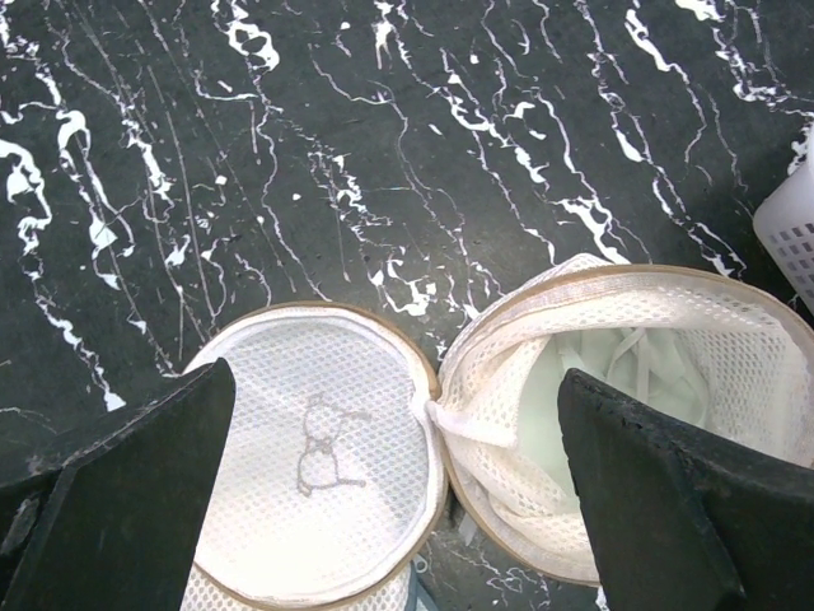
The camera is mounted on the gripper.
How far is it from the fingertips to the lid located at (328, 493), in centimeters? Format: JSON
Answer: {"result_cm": 17.7}
